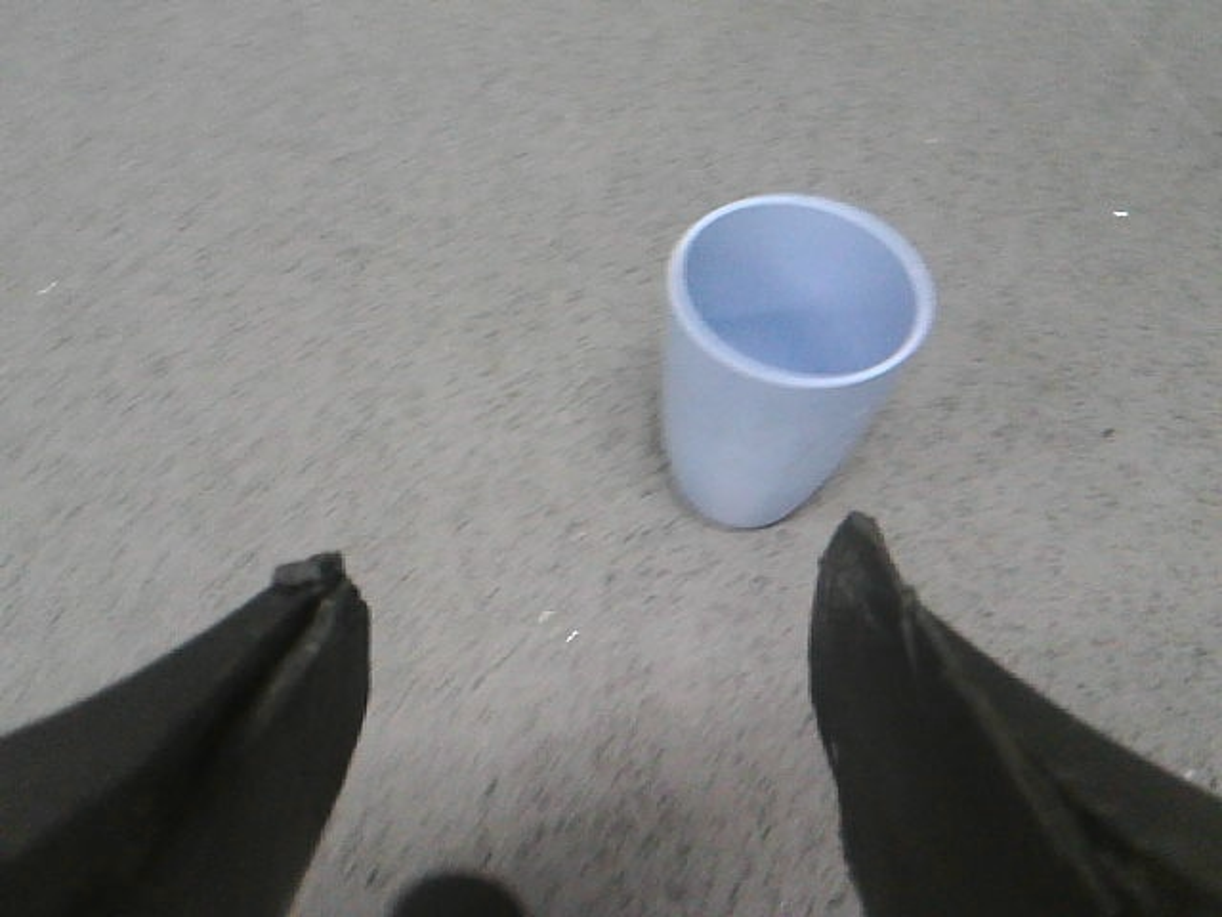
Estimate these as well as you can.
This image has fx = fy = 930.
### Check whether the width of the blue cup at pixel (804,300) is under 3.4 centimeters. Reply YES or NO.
NO

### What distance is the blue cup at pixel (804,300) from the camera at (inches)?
13.0 inches

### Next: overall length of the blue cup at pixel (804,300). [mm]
117 millimeters

